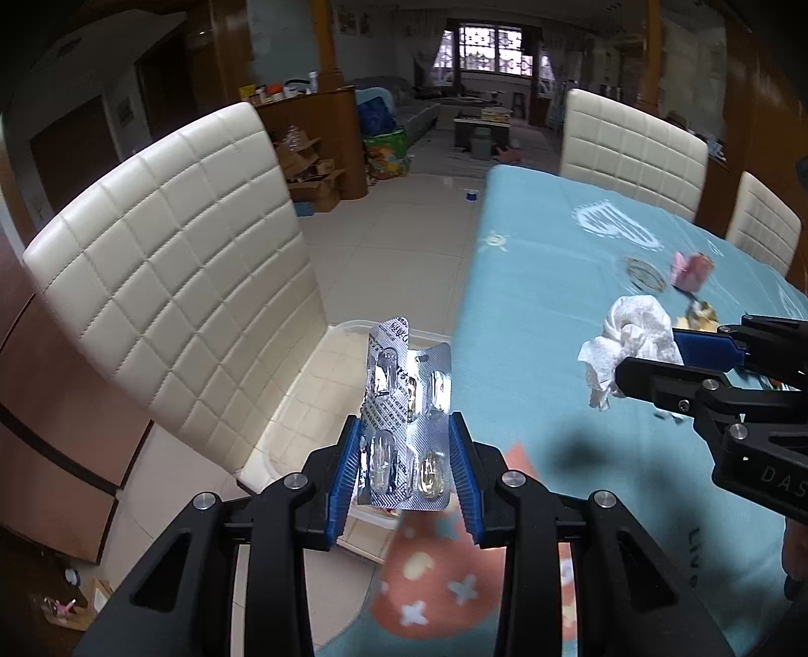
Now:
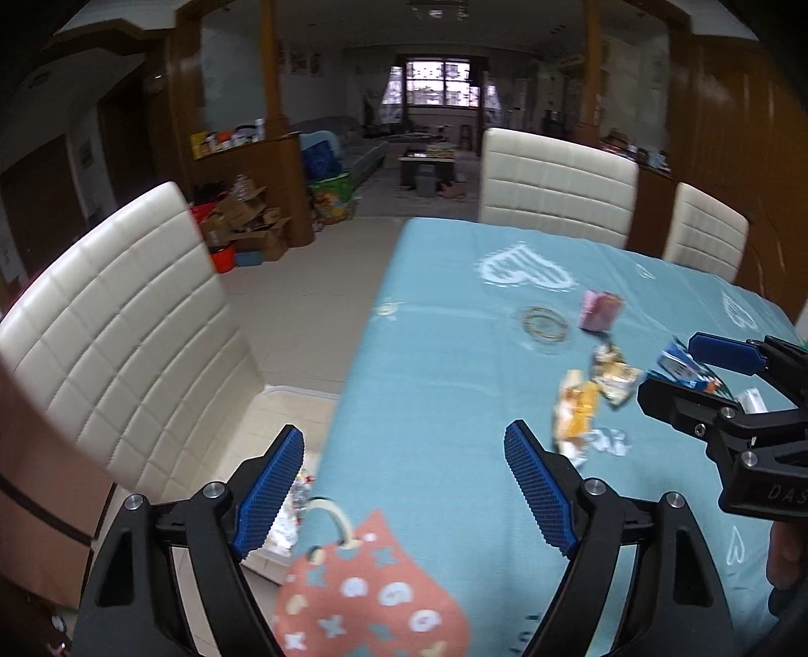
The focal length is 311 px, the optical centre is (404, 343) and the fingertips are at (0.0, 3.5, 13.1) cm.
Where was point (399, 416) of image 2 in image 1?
[527, 341]
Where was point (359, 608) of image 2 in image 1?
[497, 563]
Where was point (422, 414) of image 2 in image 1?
[550, 342]
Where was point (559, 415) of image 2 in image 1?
[675, 357]
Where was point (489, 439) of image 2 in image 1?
[613, 371]
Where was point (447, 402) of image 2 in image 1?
[572, 332]
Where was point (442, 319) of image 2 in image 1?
[551, 256]
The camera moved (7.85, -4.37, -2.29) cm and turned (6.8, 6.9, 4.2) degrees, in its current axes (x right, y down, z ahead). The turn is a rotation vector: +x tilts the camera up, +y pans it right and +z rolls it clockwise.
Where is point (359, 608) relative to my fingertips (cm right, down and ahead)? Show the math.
Match in image 1: (497, 563)
Lens distortion: too large to triangulate
Depth by eye ~ 15.6 cm
Right of the camera ~ -3.1 cm
Down from the camera ~ 18.5 cm
From the fingertips = (right, down, depth) - fingertips = (-3.1, 18.5, 15.6) - (0.0, 3.5, 13.1) = (-3.1, 15.0, 2.5) cm
If I closed now, would that point be between the fingertips? no
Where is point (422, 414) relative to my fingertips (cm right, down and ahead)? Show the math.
Match in image 1: (550, 342)
Lens distortion: too large to triangulate
Depth by eye ~ 27.9 cm
Right of the camera ~ 1.7 cm
Down from the camera ~ 6.5 cm
From the fingertips = (right, down, depth) - fingertips = (1.7, 6.5, 27.9) - (0.0, 3.5, 13.1) = (1.7, 3.0, 14.8) cm
If I closed now, would that point be between the fingertips? no
